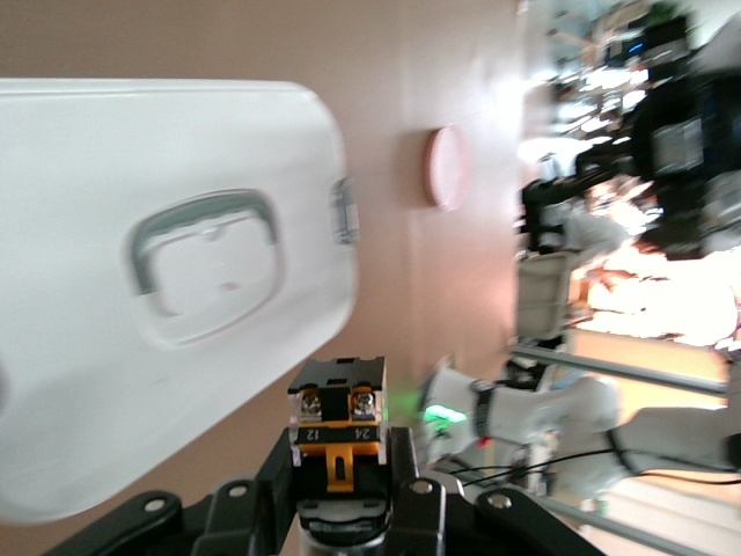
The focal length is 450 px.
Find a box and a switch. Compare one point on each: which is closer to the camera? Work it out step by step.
Box: pixel (140, 382), depth ≈ 27.7 cm
Switch: pixel (337, 422), depth ≈ 13.6 cm
Depths: 13.6 < 27.7
Closer to the camera: switch
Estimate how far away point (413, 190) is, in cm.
88.5
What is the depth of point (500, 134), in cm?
131.1
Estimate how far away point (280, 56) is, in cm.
54.5
